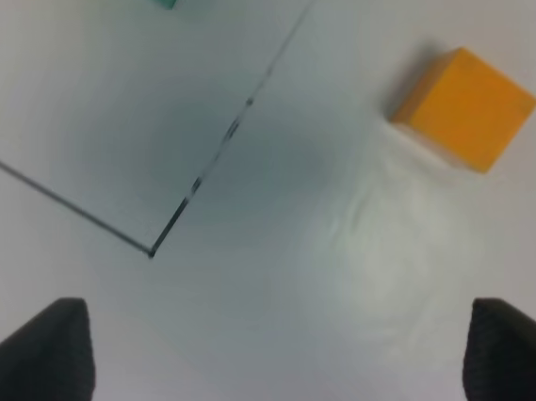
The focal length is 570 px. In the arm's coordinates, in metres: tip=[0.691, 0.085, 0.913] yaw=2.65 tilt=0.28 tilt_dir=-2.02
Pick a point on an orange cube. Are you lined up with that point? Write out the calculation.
Orange cube: pixel (464, 109)
Spot straight below the gripper: (277, 198)
Error right in the image ≈ 0.081 m
Error up in the image ≈ 0.043 m
Image right, in the arm's axes = (cos(yaw), sin(yaw)) = (cos(2.65), sin(2.65)) = (-0.882, 0.472)
Image up, in the arm's axes = (-sin(yaw), cos(yaw)) = (-0.472, -0.882)
Move = error right × image right + error up × image up = 0.081 × (-0.882, 0.472) + 0.043 × (-0.472, -0.882) = (-0.092, 0.000) m
Target = tip + move = (0.691, 0.085) + (-0.092, 0.000) = (0.599, 0.085) m
Length of the move = √((-0.092)² + 0.000²) = 0.092 m
Lined up (within 0.02 m)? 0.092 ≥ 0.02, so no
